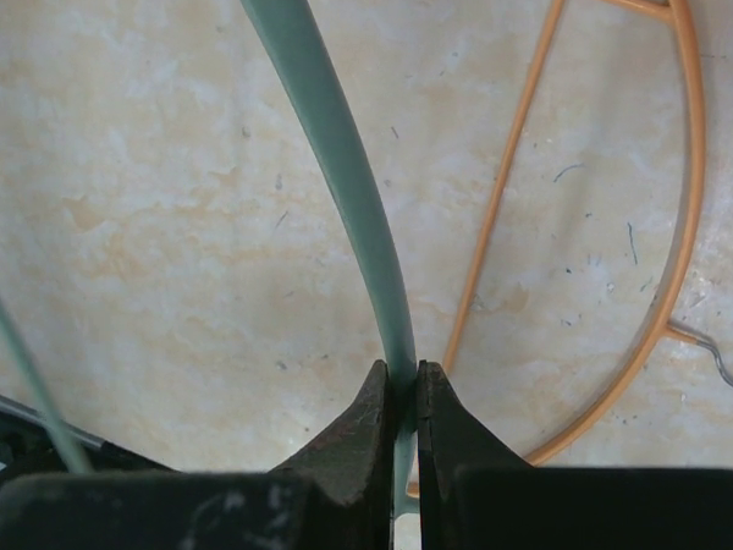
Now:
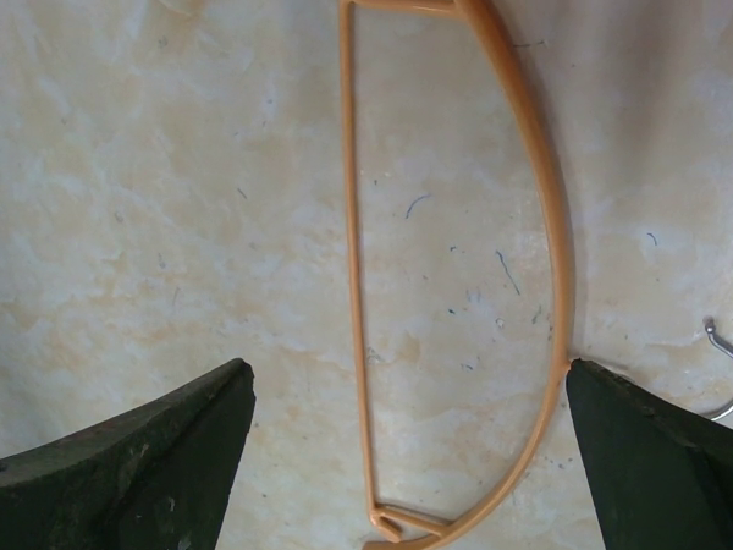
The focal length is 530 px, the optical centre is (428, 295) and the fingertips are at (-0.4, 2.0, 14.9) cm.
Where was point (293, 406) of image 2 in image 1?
[374, 342]
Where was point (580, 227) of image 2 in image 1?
[708, 215]
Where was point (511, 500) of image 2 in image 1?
[568, 449]
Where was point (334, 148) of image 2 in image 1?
[505, 108]
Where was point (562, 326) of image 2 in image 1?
[671, 296]
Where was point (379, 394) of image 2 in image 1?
[471, 339]
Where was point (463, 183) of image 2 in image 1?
[616, 161]
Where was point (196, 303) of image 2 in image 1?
[302, 229]
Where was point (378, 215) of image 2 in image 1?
[526, 175]
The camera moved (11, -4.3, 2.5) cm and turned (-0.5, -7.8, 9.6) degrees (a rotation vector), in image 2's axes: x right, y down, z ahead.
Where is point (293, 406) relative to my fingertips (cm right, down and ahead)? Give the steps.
In image 1: (374, 342)
Lens distortion: small
With the camera's turn undone = (374, 342) rotated by (0.5, 7.8, -9.6) degrees = (454, 339)
Shift in x = 454 - 293 = 161 px
Pixels from centre = 454 - 428 = 26 px
Depth = (focal length × move right - pixels from centre × move ahead) / shift = (530 × 11 - 26 × 2.5) / 161 = (5830 - 65) / 161 = 5765 / 161 = 35.8 cm
Right of the camera = (x - centre x) × depth / focal length = (293 - 428) × 35.8 / 530 = -9.1 cm
Down from the camera = (y - centre y) × depth / focal length = (406 - 295) × 35.8 / 530 = 7.5 cm
Offset = (right, down, depth) - fingertips = (-9.1, 7.5, 35.8) - (-0.4, 2.0, 14.9) = (-8.7, 5.5, 20.9) cm
Between the fingers? no
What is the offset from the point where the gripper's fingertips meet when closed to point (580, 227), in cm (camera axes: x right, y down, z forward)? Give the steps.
In image 1: (708, 215)
Lens distortion: small
With the camera's turn undone = (708, 215) rotated by (0.5, 7.8, -9.6) degrees = (788, 147)
Shift in x = 788 - 580 = 208 px
Pixels from centre = 788 - 428 = 360 px
Depth = (focal length × move right - pixels from centre × move ahead) / shift = (530 × 11 - 360 × 2.5) / 208 = (5830 - 900) / 208 = 4930 / 208 = 23.7 cm
Right of the camera = (x - centre x) × depth / focal length = (580 - 428) × 23.7 / 530 = 6.8 cm
Down from the camera = (y - centre y) × depth / focal length = (227 - 295) × 23.7 / 530 = -3.0 cm
Offset = (right, down, depth) - fingertips = (6.8, -3.0, 23.7) - (-0.4, 2.0, 14.9) = (7.2, -5.0, 8.8) cm
Between the fingers? no
